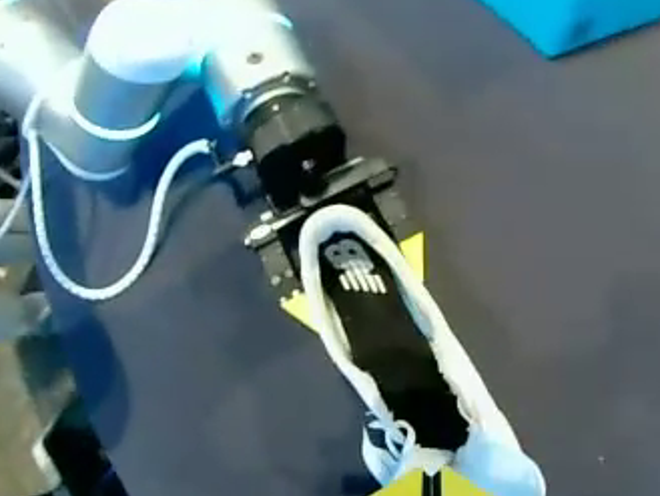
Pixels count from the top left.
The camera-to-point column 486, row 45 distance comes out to 43.5 cm.
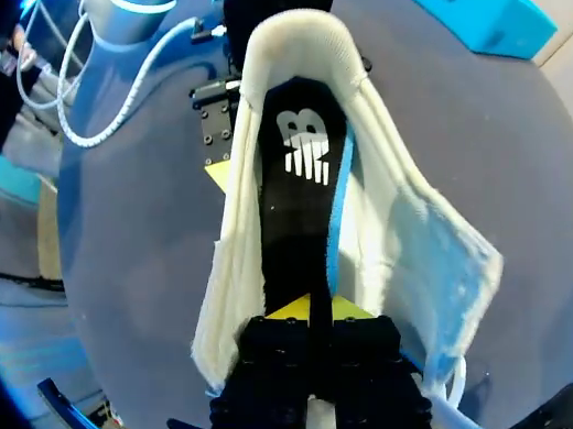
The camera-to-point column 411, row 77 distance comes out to 19.3 cm.
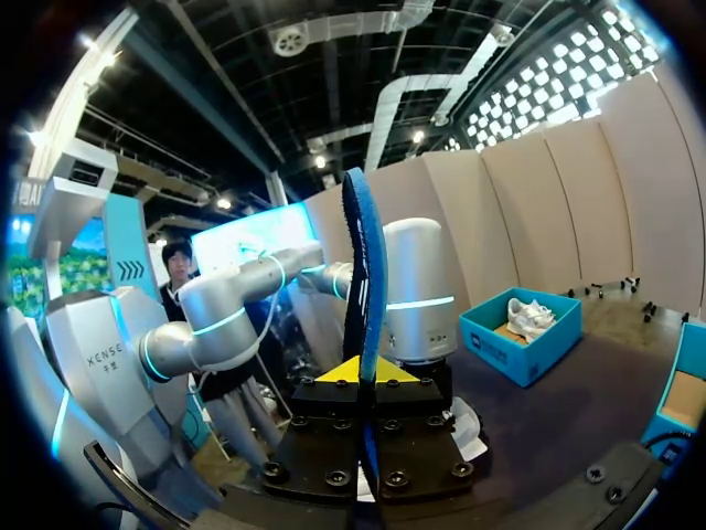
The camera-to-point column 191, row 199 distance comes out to 433.5 cm.
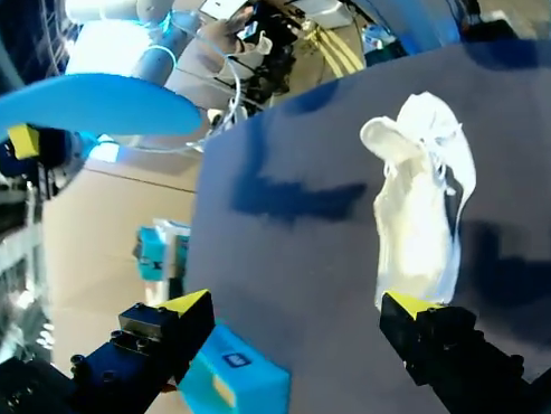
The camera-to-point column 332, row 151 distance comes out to 42.8 cm.
